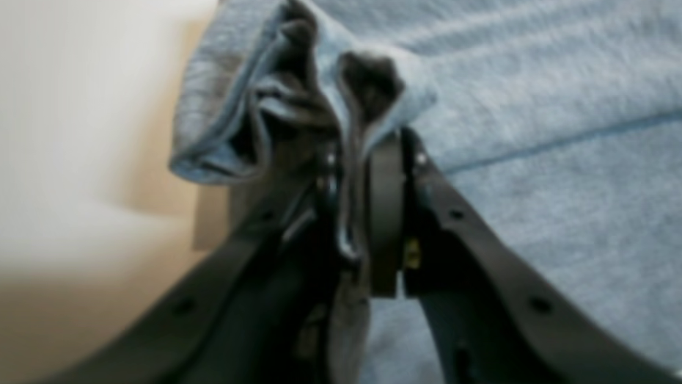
Range to the point at column 606, row 380?
Answer:
It's roughly 4.8 centimetres from the lens.
Determine whether the point at column 541, row 105 is located at a distance greater than 6.4 centimetres from the camera. Yes or no?
Answer:
Yes.
the camera and the point at column 112, row 163 less than 40 centimetres apart? Yes or no?
Answer:
Yes.
Give me the depth of the point at column 158, row 5.
Answer:
I'd say 20.6 centimetres.
Please tell me the depth of the point at column 116, row 175 as seen from the camera.
Answer:
Its depth is about 19.2 centimetres.
Report the depth value at the point at column 647, row 251.
Answer:
Roughly 14.6 centimetres.
Estimate how far the point at column 541, row 105 lies from the point at column 647, row 251 in the physical scene.
Answer:
Just about 6.9 centimetres.
does the point at column 612, row 293 sit further than 10 centimetres away from the lens
Yes or no?
Answer:
Yes.
